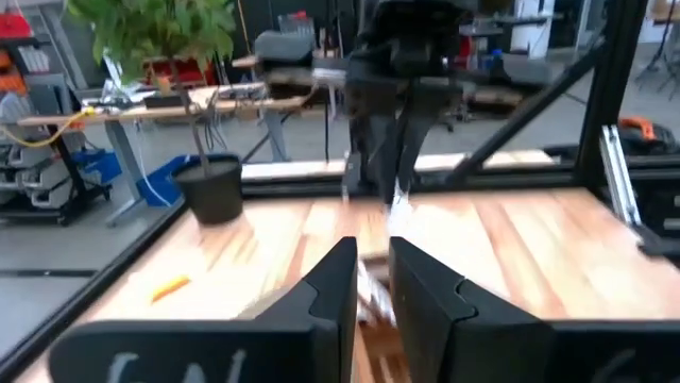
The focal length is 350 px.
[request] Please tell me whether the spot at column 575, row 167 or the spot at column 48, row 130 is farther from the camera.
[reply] The spot at column 48, row 130.
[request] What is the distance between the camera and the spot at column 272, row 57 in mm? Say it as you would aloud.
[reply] One hundred ninety-six millimetres.
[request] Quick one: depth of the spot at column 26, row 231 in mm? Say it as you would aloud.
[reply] Two thousand four hundred twenty-nine millimetres.
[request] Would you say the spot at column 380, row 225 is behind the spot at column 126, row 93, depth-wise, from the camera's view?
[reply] No.
